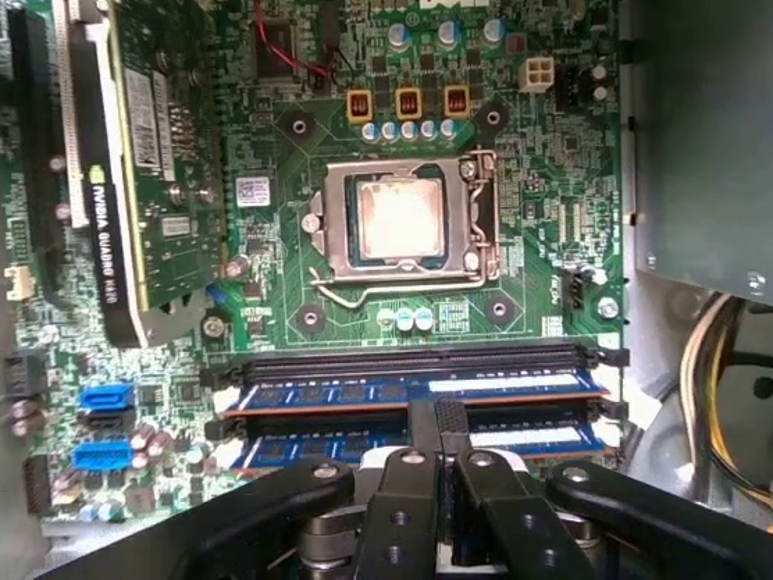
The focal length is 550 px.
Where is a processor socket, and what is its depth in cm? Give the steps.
Position in the image: (409, 224)
Endpoints: (311, 237), (497, 221)
Apparent size = sqrt((497 - 311)**2 + (237 - 221)**2) = 187 px
True size ~ 7.3 cm
Depth = focal length * true size / apparent size = 550 * 7.3 / 187 = 21.5 cm
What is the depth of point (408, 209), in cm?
21.1
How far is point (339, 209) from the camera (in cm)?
21.1
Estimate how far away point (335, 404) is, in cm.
20.1
